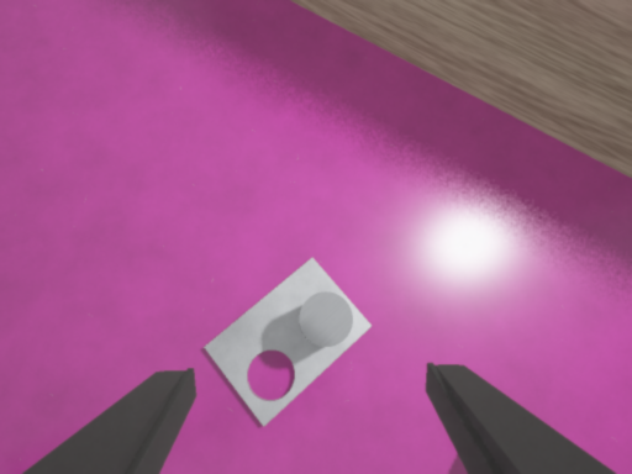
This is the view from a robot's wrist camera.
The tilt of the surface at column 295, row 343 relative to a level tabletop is 0°.
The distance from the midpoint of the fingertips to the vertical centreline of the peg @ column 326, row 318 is 1.2 in.
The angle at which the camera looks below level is 74°.
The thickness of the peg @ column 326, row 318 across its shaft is 1.8 in.
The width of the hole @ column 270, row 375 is 1.8 in.
